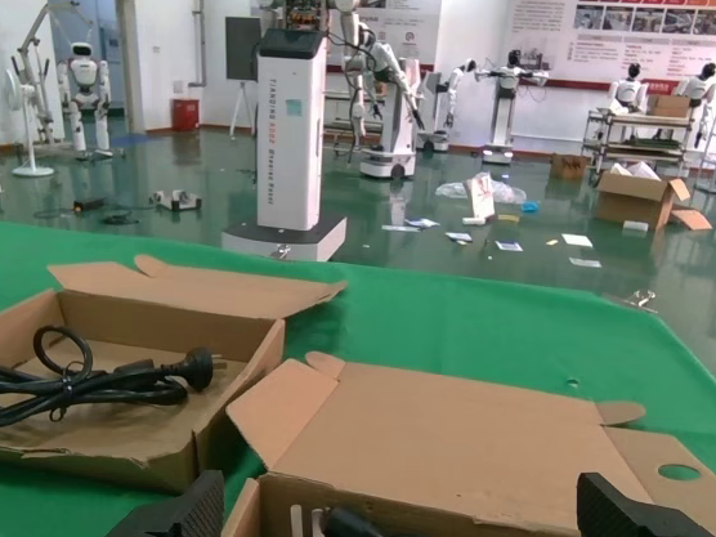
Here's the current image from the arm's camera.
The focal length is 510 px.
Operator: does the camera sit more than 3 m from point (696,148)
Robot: Yes.
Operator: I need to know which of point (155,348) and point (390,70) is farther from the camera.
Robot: point (390,70)
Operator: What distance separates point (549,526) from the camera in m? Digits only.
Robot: 0.27
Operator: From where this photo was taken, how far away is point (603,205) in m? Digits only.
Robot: 4.63
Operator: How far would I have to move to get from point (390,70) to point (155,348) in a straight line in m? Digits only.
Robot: 5.27
